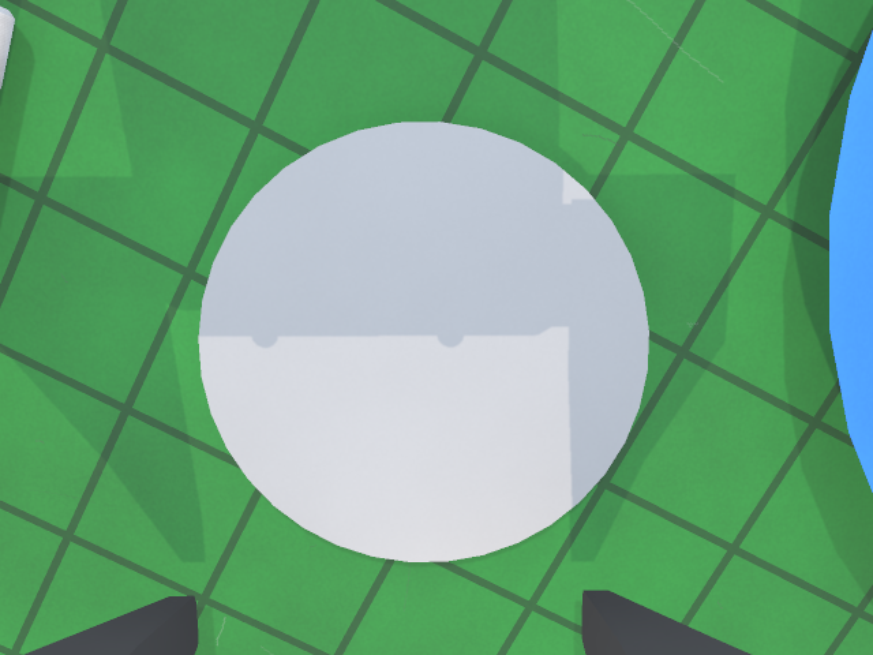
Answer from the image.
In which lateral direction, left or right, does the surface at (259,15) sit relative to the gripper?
Left
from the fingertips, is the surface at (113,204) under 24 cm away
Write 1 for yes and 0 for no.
1
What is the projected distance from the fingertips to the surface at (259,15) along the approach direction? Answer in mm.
Roughly 8 mm
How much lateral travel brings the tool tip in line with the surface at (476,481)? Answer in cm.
Right: 1.7 cm
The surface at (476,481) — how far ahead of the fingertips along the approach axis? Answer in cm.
Roughly 0.5 cm
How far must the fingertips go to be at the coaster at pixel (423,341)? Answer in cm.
Roughly 5.5 cm
